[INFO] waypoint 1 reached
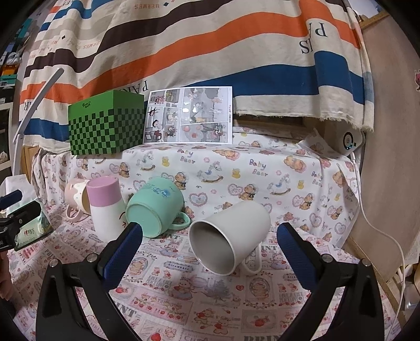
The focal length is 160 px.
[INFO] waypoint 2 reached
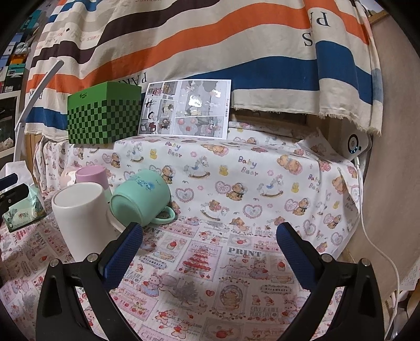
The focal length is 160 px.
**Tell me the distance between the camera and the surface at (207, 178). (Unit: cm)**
29cm

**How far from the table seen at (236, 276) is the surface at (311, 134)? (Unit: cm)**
33cm

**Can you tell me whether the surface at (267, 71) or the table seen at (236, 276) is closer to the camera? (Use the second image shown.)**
the table seen at (236, 276)

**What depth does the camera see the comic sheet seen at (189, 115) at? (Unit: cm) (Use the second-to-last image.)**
38cm

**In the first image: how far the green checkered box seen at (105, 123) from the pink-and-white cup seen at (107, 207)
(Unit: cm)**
17cm

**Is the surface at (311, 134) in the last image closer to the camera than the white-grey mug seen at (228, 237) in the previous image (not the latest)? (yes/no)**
no

